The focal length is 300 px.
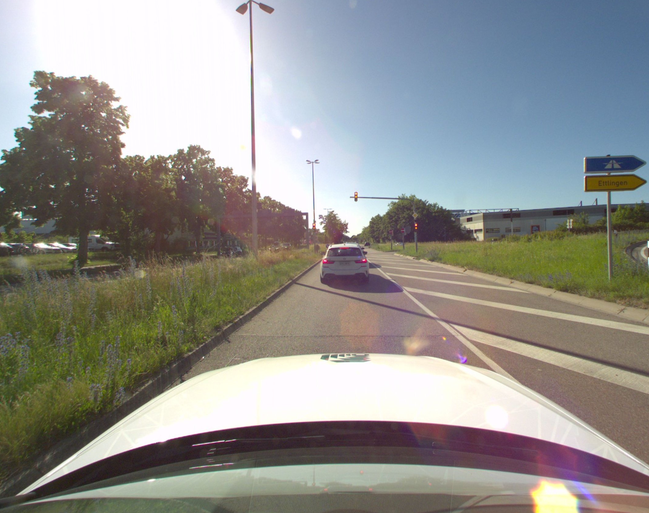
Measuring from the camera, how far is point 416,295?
26.8ft

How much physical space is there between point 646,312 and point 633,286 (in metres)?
1.66

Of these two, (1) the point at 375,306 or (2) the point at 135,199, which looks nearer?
(1) the point at 375,306

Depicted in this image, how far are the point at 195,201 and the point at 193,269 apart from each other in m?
31.8

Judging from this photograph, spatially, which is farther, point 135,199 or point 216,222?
point 216,222

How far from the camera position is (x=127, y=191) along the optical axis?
28.0 meters

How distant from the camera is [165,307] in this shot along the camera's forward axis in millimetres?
5306

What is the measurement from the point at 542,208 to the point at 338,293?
82.2 meters

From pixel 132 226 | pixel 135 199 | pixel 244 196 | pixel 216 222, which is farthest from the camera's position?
pixel 244 196

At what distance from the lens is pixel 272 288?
899cm

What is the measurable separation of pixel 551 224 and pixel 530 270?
76858mm

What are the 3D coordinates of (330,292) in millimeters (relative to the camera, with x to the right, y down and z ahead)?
(198, 1077, 9174)

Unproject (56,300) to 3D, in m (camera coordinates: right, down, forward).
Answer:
(-4.08, 0.66, 4.82)

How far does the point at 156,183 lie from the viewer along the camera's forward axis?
115ft

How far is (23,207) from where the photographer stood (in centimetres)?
2360

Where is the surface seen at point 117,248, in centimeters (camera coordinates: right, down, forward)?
(-2808, -120, 4220)

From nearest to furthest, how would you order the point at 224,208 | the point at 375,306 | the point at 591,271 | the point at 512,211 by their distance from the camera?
the point at 375,306, the point at 591,271, the point at 224,208, the point at 512,211

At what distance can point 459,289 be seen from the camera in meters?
9.06

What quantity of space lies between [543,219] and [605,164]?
78861mm

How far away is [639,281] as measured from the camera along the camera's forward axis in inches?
263

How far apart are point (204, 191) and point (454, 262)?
135ft

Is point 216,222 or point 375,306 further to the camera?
point 216,222

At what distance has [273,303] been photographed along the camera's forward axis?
25.4ft
